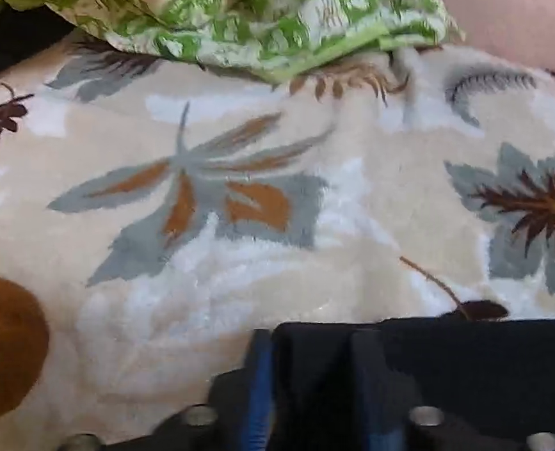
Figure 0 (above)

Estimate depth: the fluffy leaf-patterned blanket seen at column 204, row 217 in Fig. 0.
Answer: Around 188 millimetres.
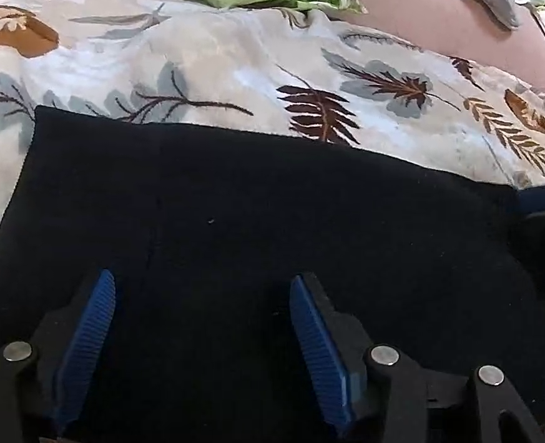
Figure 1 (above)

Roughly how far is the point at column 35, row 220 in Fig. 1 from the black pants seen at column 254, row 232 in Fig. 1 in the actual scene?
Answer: The distance is about 75 millimetres.
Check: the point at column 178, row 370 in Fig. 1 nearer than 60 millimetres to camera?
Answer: nope
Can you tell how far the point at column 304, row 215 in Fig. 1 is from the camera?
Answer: 143 millimetres from the camera.
